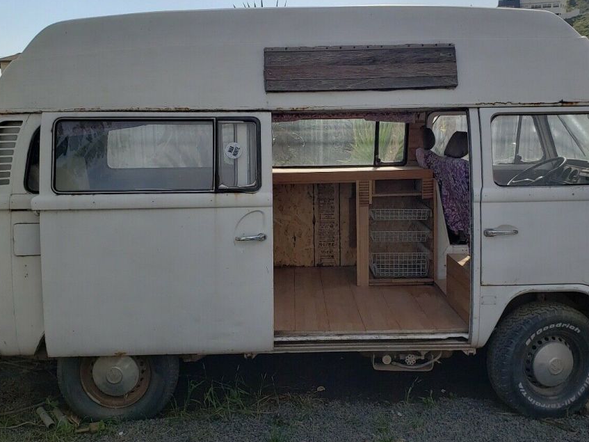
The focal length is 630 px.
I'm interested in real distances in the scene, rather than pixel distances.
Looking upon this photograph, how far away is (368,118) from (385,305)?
1.61m

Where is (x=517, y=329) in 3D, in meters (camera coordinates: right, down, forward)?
(1.55, 0.75, 4.39)

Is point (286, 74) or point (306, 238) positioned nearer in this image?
point (286, 74)

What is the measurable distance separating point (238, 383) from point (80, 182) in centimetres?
201

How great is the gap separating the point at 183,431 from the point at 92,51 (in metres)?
2.65

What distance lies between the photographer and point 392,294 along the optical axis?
220 inches

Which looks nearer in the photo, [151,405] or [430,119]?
[151,405]

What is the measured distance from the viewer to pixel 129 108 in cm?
413

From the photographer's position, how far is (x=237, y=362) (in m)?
5.48

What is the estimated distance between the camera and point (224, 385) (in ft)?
16.3

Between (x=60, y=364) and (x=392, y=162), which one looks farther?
(x=392, y=162)

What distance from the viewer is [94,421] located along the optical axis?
451 cm

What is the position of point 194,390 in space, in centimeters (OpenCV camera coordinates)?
(-77, 130, 494)

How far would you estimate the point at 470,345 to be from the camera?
4.42m

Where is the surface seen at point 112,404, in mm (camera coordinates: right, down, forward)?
(-1288, 1291, 4550)

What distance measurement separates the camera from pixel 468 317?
4.66m

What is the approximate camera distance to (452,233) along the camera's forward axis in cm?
559

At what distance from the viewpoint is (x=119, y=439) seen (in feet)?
14.1

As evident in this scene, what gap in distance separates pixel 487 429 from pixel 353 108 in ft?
7.77

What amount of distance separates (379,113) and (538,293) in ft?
5.96

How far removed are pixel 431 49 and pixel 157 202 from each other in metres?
2.11
